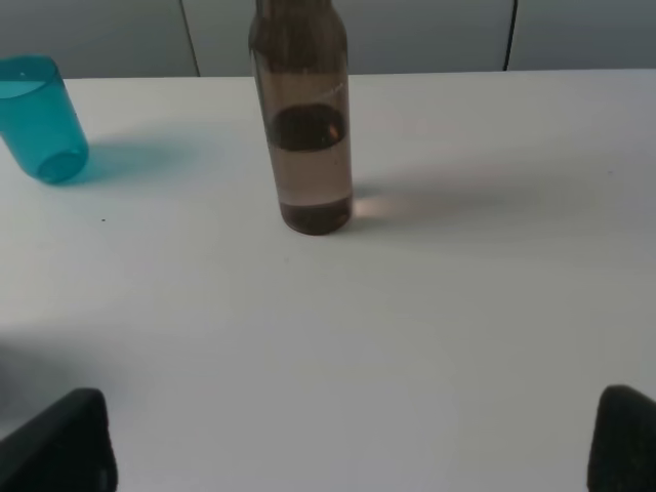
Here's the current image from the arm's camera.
> What is the depth value of the teal cup at pixel (40,119)? A rough figure will do. Spell it out.
Fifty-three centimetres.
> need distance the teal cup at pixel (40,119) to pixel (259,308)
A rough figure will do. Spell it out.
Twenty-five centimetres.
> Can you tell me which is farther away, pixel (248,122) or pixel (259,308)?
Pixel (248,122).
